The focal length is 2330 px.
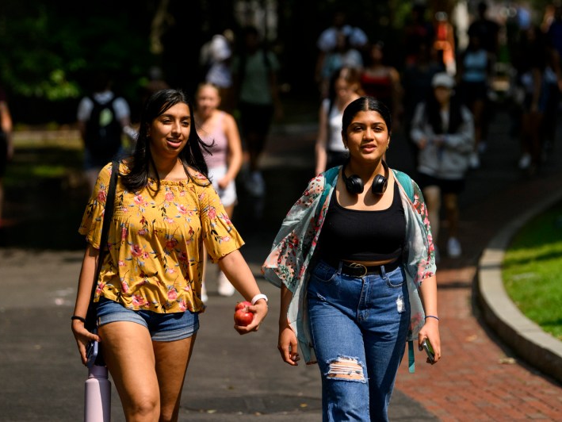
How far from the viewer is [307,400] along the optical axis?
1400cm

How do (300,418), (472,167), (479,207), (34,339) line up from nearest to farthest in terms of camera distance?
(300,418) < (34,339) < (479,207) < (472,167)

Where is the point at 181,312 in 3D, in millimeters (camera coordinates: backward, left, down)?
(-9623, 413, 421)

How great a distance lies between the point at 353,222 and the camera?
31.7 ft

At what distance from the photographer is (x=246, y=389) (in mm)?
14491

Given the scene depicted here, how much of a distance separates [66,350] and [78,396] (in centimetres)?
251

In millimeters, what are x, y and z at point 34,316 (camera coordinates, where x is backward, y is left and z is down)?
(-18758, 1986, 846)

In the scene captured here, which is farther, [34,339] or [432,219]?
[432,219]

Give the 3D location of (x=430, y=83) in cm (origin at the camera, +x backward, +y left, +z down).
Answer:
(-3012, -193, -164)

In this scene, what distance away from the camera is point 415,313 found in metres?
9.88

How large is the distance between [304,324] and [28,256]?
14.7 meters

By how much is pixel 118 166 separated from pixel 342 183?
3.15ft

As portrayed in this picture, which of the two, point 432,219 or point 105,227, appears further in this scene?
point 432,219

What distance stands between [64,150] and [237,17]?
14802mm

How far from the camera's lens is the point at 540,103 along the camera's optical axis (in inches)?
1270

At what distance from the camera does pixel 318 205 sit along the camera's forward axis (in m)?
9.81

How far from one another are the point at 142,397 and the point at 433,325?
137cm

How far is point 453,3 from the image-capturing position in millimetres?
61768

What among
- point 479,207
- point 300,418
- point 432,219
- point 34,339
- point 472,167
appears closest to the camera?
point 300,418

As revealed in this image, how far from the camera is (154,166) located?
985 cm

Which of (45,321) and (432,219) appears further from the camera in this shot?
(432,219)

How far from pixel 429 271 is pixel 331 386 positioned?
2.62 ft

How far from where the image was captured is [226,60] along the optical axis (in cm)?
3184
